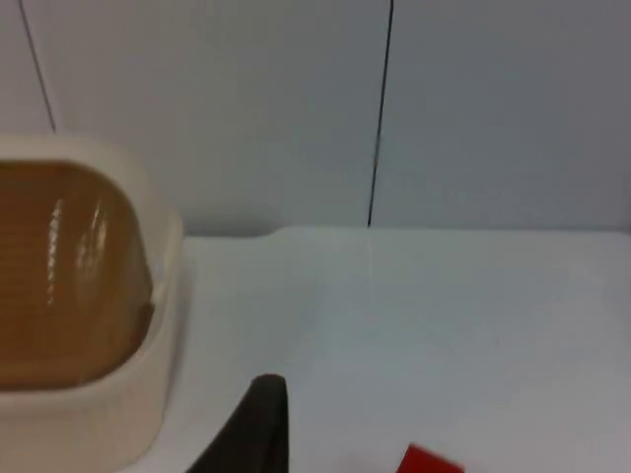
How much distance separates the camera from the box at (90, 395)? Measure in centimetres. Digits only.
Answer: 44.8
How much distance separates the camera from point (90, 23)? Measure in centimetres. Digits only.
Answer: 65.6
How much distance separates the camera from point (352, 139)? Measure in centimetres. Digits only.
Answer: 74.5
